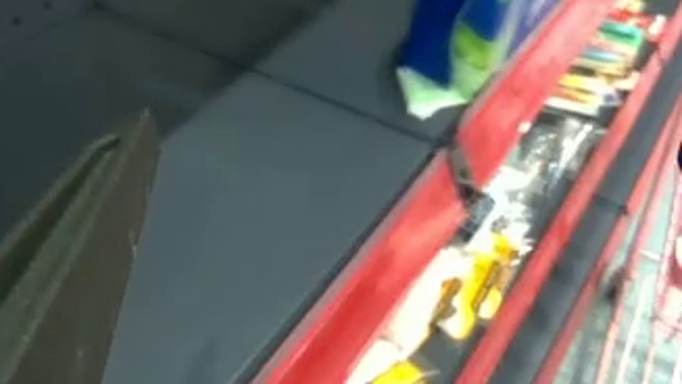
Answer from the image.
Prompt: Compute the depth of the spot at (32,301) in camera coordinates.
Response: ~3.5in

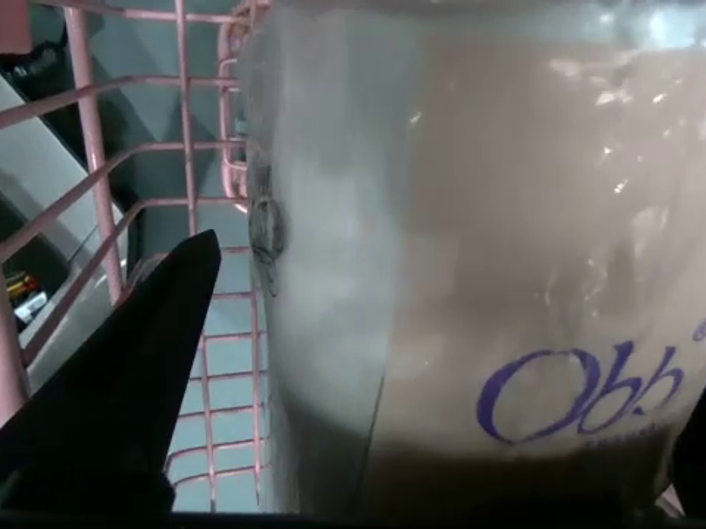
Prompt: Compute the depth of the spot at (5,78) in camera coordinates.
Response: ~19.9in

